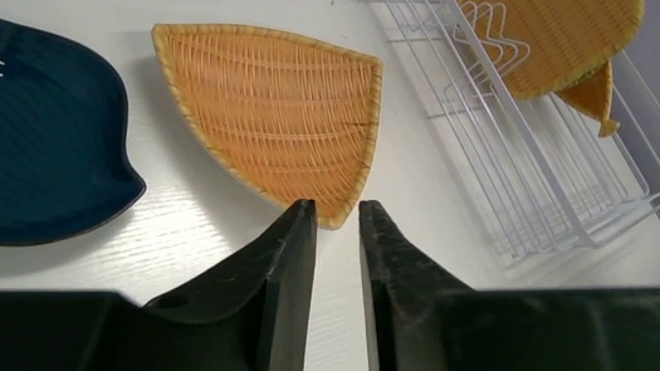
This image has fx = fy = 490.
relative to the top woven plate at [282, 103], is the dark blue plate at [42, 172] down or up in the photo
Down
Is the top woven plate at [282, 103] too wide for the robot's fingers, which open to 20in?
No
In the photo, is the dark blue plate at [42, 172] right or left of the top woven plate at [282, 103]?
Left
